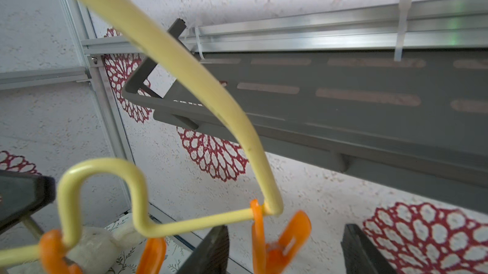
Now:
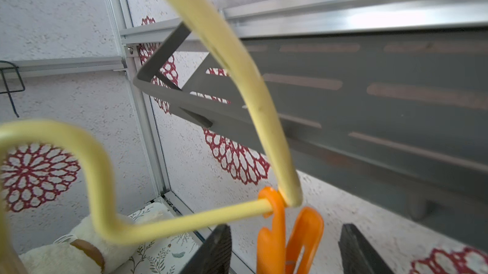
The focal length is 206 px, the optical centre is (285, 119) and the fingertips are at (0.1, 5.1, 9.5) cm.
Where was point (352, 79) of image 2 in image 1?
[306, 85]
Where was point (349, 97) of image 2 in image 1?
[305, 99]
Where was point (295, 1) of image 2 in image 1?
[261, 25]
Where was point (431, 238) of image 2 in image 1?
[374, 200]
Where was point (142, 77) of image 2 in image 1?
[128, 89]
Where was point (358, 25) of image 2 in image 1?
[309, 46]
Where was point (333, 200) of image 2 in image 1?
[302, 184]
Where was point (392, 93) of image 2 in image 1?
[332, 95]
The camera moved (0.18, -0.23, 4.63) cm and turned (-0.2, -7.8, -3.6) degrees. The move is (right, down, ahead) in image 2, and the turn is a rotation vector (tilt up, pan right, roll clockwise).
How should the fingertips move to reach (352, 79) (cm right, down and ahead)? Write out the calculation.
Match in image 1: (306, 85)
Lens distortion: small
Without the rotation = (306, 85) rotated by (0.2, 7.8, 3.6) degrees = (337, 86)
Shift in x = 337 − 352 = -15 px
Pixels from centre = 337 − 285 = 52 px
Depth = (focal length × move right − pixels from centre × move ahead) / shift = (206 × 0.18 − 52 × 4.63) / (-15) = (37.08 − 240.76) / (-15) = -203.68 / (-15) = 13.6 cm
Right of the camera = (x − centre x) × depth / focal length = (352 − 285) × 13.6 / 206 = 4.4 cm
Down from the camera = (y − centre y) × depth / focal length = (79 − 119) × 13.6 / 206 = -2.6 cm
From the fingertips = (right, down, depth) − fingertips = (4.4, -2.6, 13.6) − (0.1, 5.1, 9.5) = (4.3, -7.7, 4.1) cm
Would closing now pinch that exact spot? no
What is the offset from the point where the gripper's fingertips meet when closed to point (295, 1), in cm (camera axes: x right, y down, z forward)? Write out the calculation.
Match in image 1: (261, 25)
Lens distortion: small
Without the rotation = (261, 25) rotated by (0.2, 7.8, 3.6) degrees = (295, 24)
Shift in y = 24 − 1 = 23 px
Pixels from centre = 24 − 119 = -95 px
Depth = (focal length × move down − pixels from centre × move ahead) / shift = (206 × (-0.23) − (-95) × 4.63) / 23 = (-47.38 − (-439.85)) / 23 = 392.47 / 23 = 17.1 cm
Right of the camera ≈ 0.8 cm
Down from the camera ≈ -9.1 cm
From the fingertips = (right, down, depth) − fingertips = (0.8, -9.1, 17.1) − (0.1, 5.1, 9.5) = (0.7, -14.2, 7.6) cm
Would closing now pinch that exact spot? no
